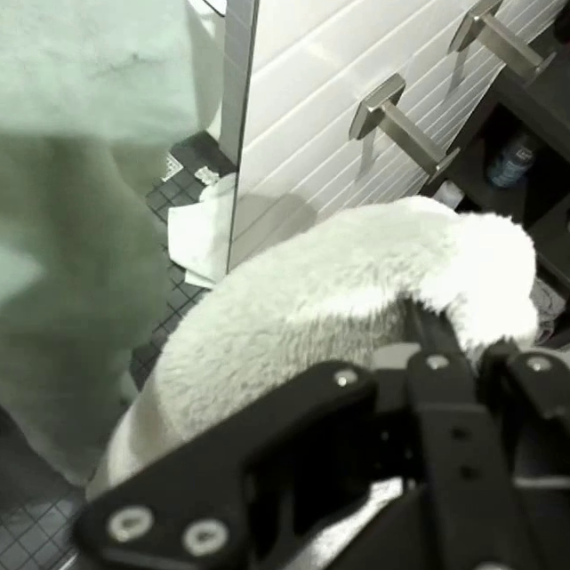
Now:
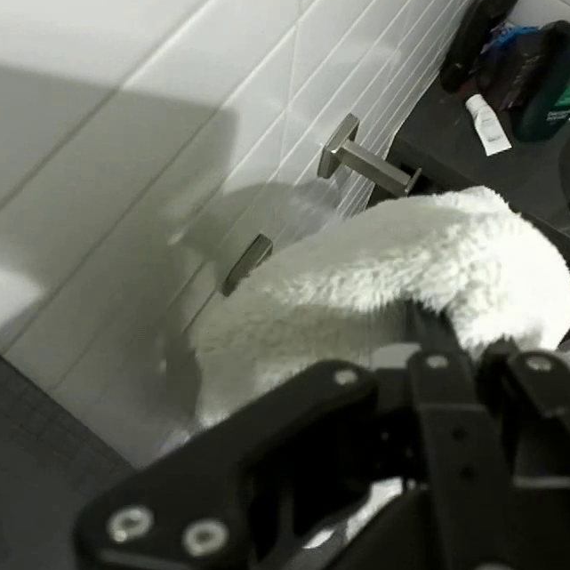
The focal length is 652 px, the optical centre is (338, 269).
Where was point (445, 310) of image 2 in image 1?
moved
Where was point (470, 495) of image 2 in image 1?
on the gripper
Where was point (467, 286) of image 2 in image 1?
moved
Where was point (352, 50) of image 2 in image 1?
out of view
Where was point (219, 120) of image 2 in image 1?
out of view
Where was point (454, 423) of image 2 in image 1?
on the gripper
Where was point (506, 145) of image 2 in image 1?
out of view
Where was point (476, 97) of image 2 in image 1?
out of view
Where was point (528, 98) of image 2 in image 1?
out of view
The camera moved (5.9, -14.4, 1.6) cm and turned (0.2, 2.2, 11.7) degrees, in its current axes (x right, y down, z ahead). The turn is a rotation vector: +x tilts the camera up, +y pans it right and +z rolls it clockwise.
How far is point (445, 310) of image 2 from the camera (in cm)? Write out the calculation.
In image 1: it moved, so can't triangulate
Depth by eye ≈ 15.5 cm
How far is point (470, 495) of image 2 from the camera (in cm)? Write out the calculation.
In image 1: it moves with the camera, so can't triangulate
Depth by eye ≈ 8.4 cm
